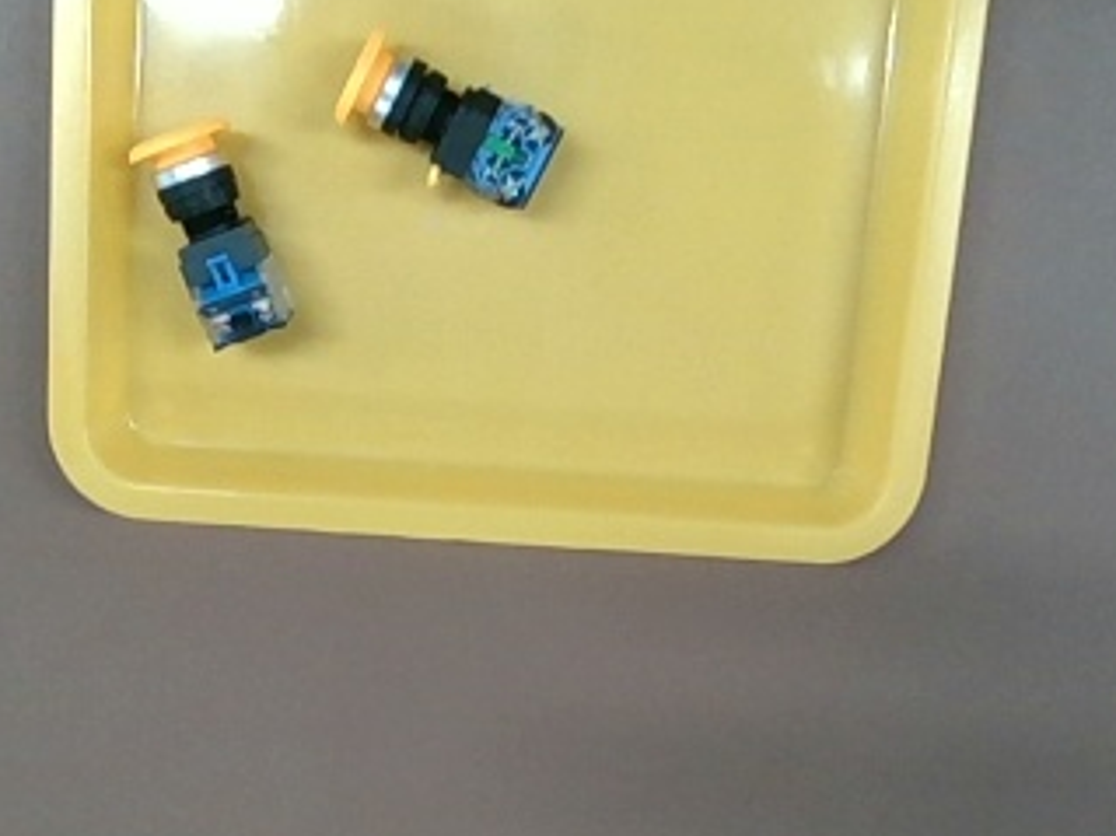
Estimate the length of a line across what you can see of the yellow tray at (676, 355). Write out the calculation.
Real size: about 33.6 cm
Edge pixels: (53, 141), (957, 203)
Size in pixels = sqrt((957 - 53)^2 + (203 - 141)^2) = 906 px
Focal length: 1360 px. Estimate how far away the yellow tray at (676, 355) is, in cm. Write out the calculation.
Distance = focal length * real size / size in pixels = 1360 * 33.6 / 906 = 50.4 cm
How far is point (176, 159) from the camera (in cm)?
49.2
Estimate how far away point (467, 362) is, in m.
0.536
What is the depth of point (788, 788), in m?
0.568
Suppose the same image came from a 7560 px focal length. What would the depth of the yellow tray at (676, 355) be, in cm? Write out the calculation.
Distance = focal length * real size / size in pixels = 7560 * 33.6 / 906 = 280.4 cm
